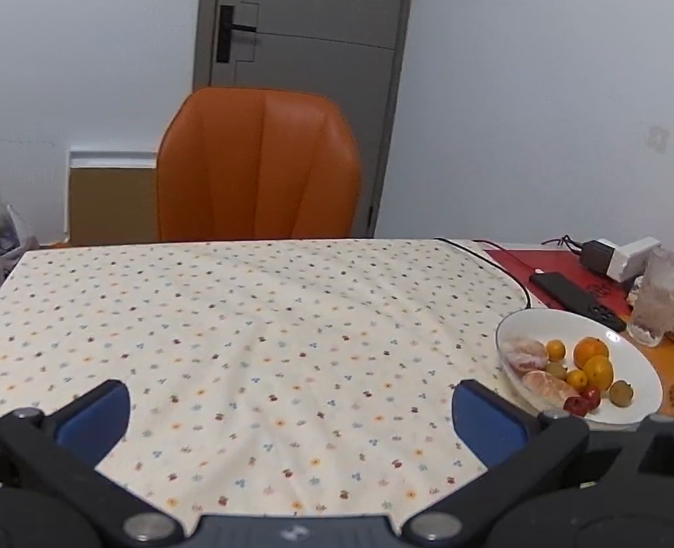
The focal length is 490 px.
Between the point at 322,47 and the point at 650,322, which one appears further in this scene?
the point at 322,47

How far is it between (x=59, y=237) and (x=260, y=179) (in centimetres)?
120.1

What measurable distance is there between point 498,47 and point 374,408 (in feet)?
4.529

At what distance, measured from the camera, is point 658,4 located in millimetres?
813

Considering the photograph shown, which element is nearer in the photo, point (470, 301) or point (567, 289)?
point (470, 301)

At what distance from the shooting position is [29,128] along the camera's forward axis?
1.628 m

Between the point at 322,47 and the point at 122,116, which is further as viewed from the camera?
the point at 322,47

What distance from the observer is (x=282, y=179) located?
1170mm

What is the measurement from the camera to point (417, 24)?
6.100 ft

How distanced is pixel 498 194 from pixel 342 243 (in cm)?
91.4

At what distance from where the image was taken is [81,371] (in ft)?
1.322

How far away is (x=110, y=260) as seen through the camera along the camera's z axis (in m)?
0.599

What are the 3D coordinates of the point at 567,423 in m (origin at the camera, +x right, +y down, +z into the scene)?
(0.048, 0.031, 0.090)

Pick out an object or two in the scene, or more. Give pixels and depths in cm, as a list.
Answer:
- cream cloth (260,341): 49.5 cm

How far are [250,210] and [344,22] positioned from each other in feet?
3.783

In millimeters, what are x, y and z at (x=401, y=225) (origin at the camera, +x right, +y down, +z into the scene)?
(282, -208, 2118)

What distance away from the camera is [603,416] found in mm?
440

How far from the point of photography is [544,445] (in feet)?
0.273
